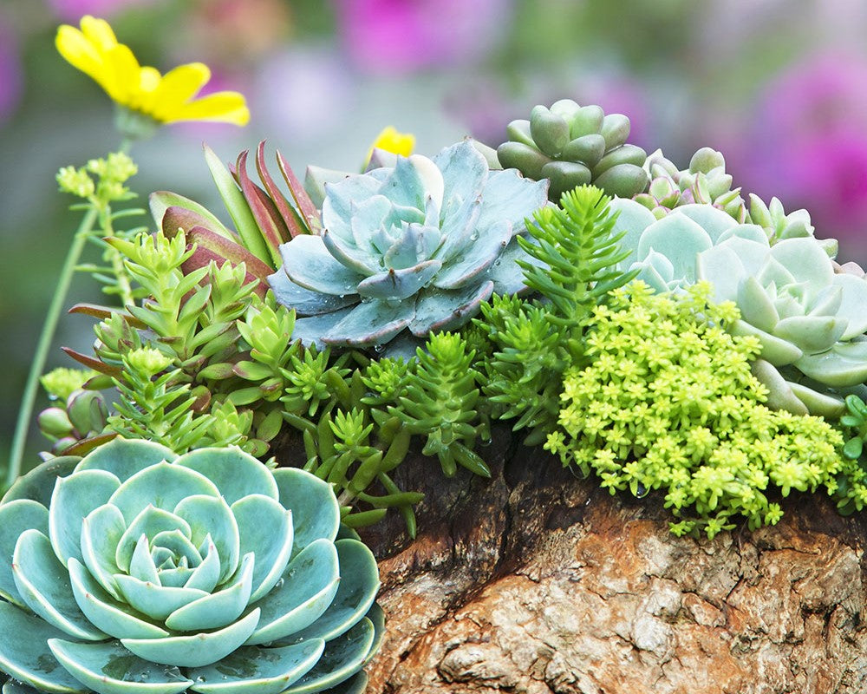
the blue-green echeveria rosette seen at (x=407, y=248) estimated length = 8.3 cm
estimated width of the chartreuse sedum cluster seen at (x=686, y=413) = 7.8 cm
